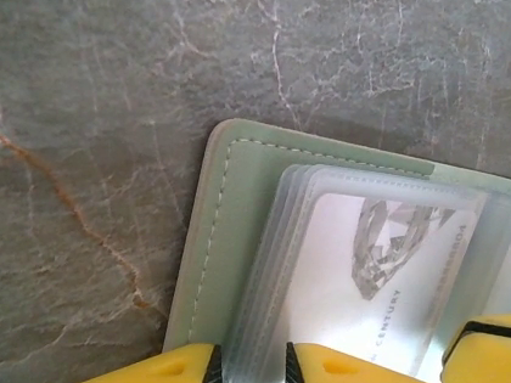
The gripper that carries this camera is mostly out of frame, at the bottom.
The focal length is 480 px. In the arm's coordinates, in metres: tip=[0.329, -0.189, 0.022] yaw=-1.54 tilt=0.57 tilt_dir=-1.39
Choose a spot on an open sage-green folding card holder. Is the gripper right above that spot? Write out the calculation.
Open sage-green folding card holder: at (218, 248)
Where the gripper would land: (253, 365)
Gap right in the image ≈ -0.003 m
Gap up in the image ≈ 0.025 m
Image right, in the arm's axes = (cos(yaw), sin(yaw)) = (cos(-1.54), sin(-1.54)) = (0.031, -1.000)
Image up, in the arm's axes = (-sin(yaw), cos(yaw)) = (1.000, 0.031)
Move = gap right · image right + gap up · image up = -0.003 · (0.031, -1.000) + 0.025 · (1.000, 0.031) = (0.025, 0.004) m
Target = tip + move = (0.329, -0.189) + (0.025, 0.004) = (0.354, -0.185) m
Distance to move = √(0.025² + 0.004²) = 0.025 m
Lined up (within 0.02 m)? 0.025 ≥ 0.02, so no
